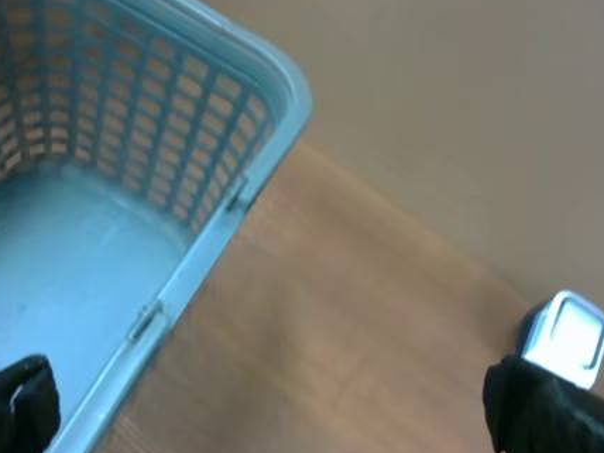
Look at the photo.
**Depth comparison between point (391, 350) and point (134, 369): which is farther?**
point (391, 350)

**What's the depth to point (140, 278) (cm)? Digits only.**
51

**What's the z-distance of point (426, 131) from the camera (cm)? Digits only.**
67

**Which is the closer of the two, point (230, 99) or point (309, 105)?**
point (309, 105)

